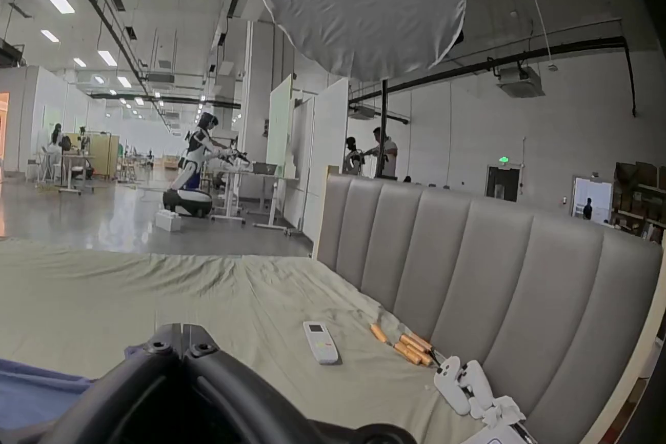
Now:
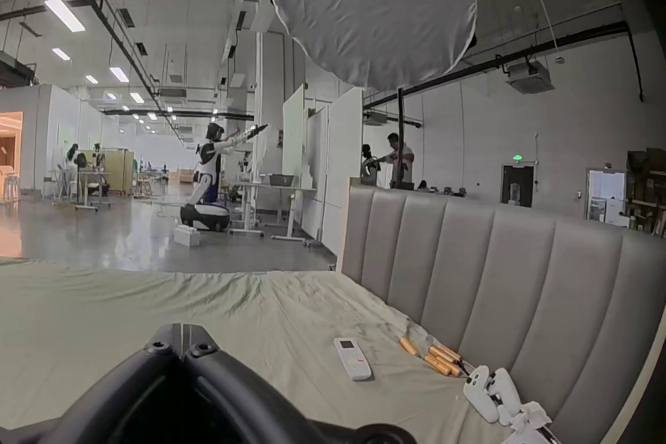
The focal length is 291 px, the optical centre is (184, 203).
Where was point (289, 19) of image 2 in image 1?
[275, 6]
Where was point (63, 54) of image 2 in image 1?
[52, 36]
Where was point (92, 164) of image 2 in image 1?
[76, 147]
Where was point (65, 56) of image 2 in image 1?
[53, 38]
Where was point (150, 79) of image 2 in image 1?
[139, 63]
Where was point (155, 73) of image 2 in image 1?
[144, 58]
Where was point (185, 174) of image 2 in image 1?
[171, 160]
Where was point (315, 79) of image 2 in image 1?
[303, 70]
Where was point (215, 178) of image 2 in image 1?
[200, 165]
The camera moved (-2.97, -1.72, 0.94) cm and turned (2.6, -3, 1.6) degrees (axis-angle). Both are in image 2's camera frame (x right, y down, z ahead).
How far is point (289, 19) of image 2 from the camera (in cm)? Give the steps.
Match in image 1: (275, 6)
Lens distortion: too large to triangulate
Estimated depth ≈ 103.1 cm
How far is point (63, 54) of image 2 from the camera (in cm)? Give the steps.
Match in image 1: (52, 36)
Lens distortion: too large to triangulate
Estimated depth ≈ 667.5 cm
